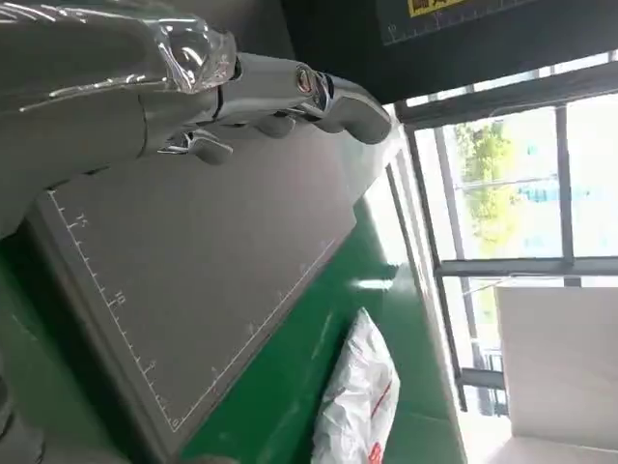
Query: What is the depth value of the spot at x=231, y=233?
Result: Close to 340mm.
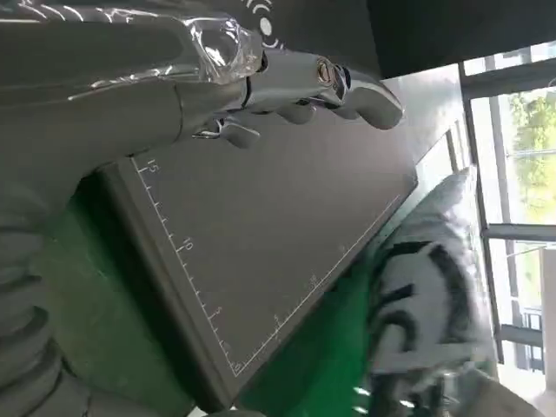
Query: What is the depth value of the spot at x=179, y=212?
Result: Close to 235mm.
